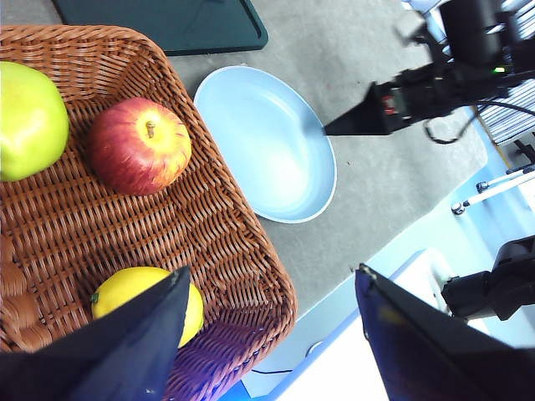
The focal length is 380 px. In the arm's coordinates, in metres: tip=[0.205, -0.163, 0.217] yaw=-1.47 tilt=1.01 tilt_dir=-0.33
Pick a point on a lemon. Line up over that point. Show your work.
Lemon: pixel (129, 281)
Going straight down, the gripper lands at: (120, 355)
Gap right in the image ≈ -0.014 m, after correcting for the viewing angle (in raw pixels, the point is right of the landing spot)
Gap up in the image ≈ 0.041 m
Image right, in the arm's axes = (cos(yaw), sin(yaw)) = (cos(-1.47), sin(-1.47)) = (0.101, -0.995)
Image up, in the arm's axes = (-sin(yaw), cos(yaw)) = (0.995, 0.101)
Move = gap right × image right + gap up × image up = -0.014 × (0.101, -0.995) + 0.041 × (0.995, 0.101) = (0.039, 0.018) m
Goal = tip + move = (0.205, -0.163) + (0.039, 0.018) = (0.244, -0.145) m
Length of the move = √(0.039² + 0.018²) = 0.043 m
Lined up before moving (within 0.02 m)? 0.043 ≥ 0.02, so no
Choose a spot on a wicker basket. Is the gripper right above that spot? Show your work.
Wicker basket: pixel (71, 231)
Going straight down, the gripper lands at: (120, 355)
Gap right in the image ≈ -0.054 m
Gap up in the image ≈ 0.083 m
Image right, in the arm's axes = (cos(yaw), sin(yaw)) = (cos(-1.47), sin(-1.47)) = (0.101, -0.995)
Image up, in the arm's axes = (-sin(yaw), cos(yaw)) = (0.995, 0.101)
Move = gap right × image right + gap up × image up = -0.054 × (0.101, -0.995) + 0.083 × (0.995, 0.101) = (0.077, 0.062) m
Goal = tip + move = (0.205, -0.163) + (0.077, 0.062) = (0.282, -0.101) m
Length of the move = √(0.077² + 0.062²) = 0.099 m
Lined up (within 0.02 m)? 0.099 ≥ 0.02, so no
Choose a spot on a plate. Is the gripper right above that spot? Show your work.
Plate: pixel (276, 148)
Going straight down, the gripper lands at: (120, 355)
Gap right in the image ≈ 0.140 m
Gap up in the image ≈ 0.252 m
Image right, in the arm's axes = (cos(yaw), sin(yaw)) = (cos(-1.47), sin(-1.47)) = (0.101, -0.995)
Image up, in the arm's axes = (-sin(yaw), cos(yaw)) = (0.995, 0.101)
Move = gap right × image right + gap up × image up = 0.140 × (0.101, -0.995) + 0.252 × (0.995, 0.101) = (0.265, -0.114) m
Goal = tip + move = (0.205, -0.163) + (0.265, -0.114) = (0.470, -0.277) m
Length of the move = √(0.265² + (-0.114)²) = 0.288 m
Lined up (within 0.02 m)? 0.288 ≥ 0.02, so no
